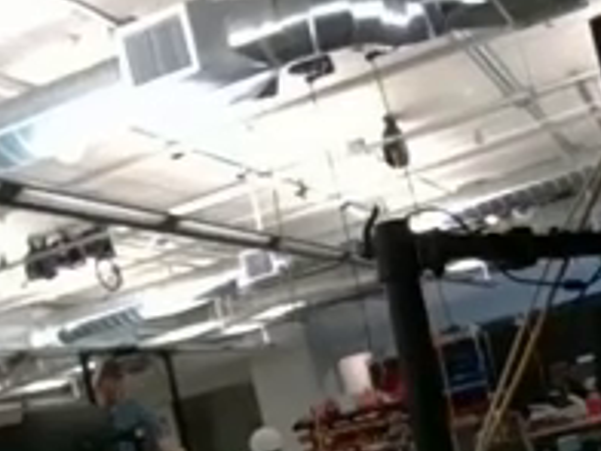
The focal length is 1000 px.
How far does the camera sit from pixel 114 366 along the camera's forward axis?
17.342 ft

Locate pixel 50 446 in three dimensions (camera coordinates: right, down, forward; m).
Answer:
(-1.146, 1.025, 4.621)

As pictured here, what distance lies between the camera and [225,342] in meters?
5.412

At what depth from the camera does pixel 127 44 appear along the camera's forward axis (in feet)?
12.787

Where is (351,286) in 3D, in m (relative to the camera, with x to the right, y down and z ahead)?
(0.286, 0.343, 5.451)

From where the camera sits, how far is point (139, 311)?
5470 millimetres

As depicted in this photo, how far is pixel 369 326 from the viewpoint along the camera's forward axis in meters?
5.337

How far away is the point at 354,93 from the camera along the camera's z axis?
5.143 m

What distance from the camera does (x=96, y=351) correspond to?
17.718 feet

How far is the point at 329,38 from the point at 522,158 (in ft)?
7.158

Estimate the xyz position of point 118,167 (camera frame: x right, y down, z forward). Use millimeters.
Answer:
(-917, -282, 5262)

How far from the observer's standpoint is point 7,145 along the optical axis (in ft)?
13.714

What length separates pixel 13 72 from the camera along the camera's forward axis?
4118 mm

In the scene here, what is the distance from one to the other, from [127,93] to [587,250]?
287.6cm
